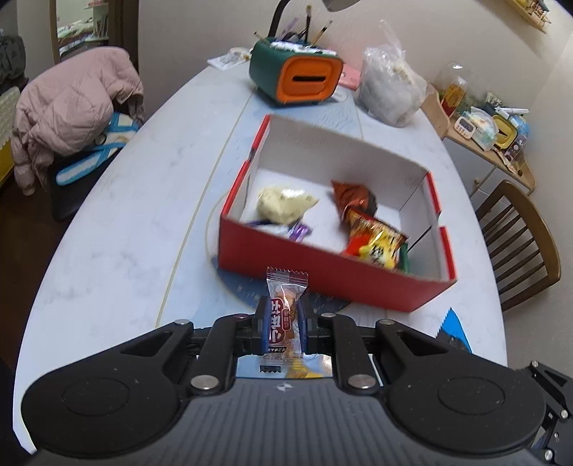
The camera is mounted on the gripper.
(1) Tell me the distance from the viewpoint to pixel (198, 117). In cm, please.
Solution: Close to 51 centimetres.
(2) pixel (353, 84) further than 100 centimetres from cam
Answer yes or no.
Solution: no
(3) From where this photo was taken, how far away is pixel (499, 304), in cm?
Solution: The depth is 40 centimetres.
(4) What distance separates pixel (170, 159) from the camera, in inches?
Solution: The depth is 17 inches.
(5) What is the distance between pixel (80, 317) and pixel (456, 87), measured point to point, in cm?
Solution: 116 centimetres or so.
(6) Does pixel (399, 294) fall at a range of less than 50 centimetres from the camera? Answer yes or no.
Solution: yes
